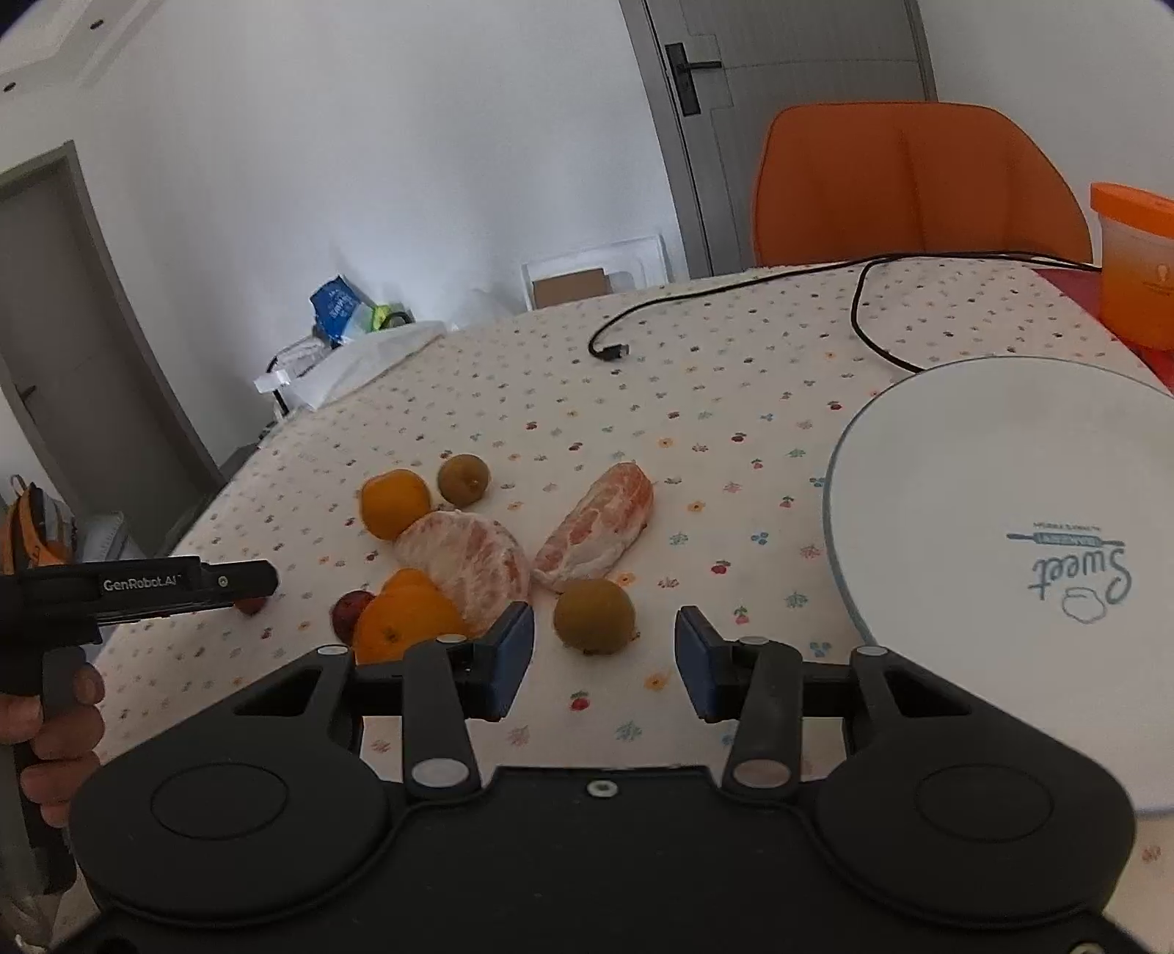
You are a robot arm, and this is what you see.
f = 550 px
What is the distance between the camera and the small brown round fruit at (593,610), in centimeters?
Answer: 18.1 centimeters
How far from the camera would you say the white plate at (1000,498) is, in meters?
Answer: 0.178 meters
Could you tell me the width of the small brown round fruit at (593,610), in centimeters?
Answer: 2.8 centimeters
